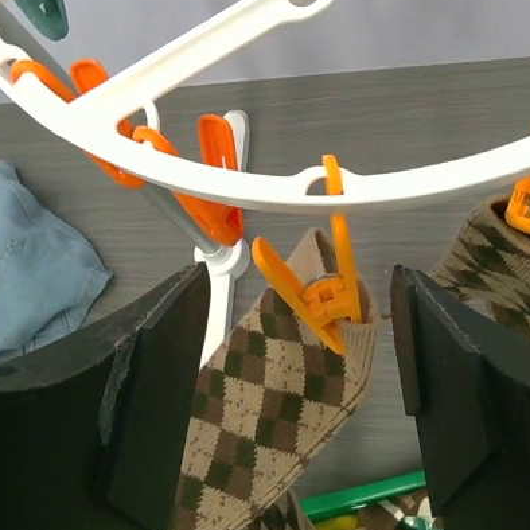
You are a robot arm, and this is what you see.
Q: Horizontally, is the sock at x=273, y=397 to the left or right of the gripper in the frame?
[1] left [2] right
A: [1] left
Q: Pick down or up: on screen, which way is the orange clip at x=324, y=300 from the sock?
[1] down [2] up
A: [2] up
